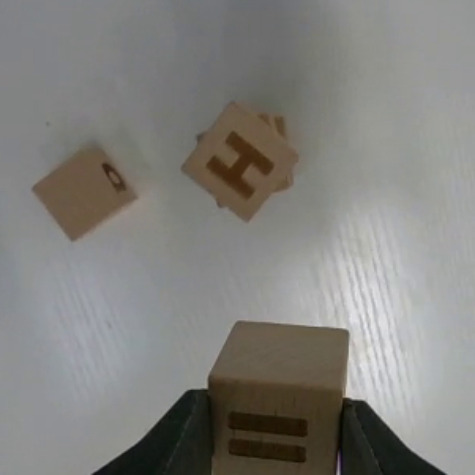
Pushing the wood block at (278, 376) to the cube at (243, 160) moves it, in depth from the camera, farther
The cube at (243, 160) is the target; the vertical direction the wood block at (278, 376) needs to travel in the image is up.
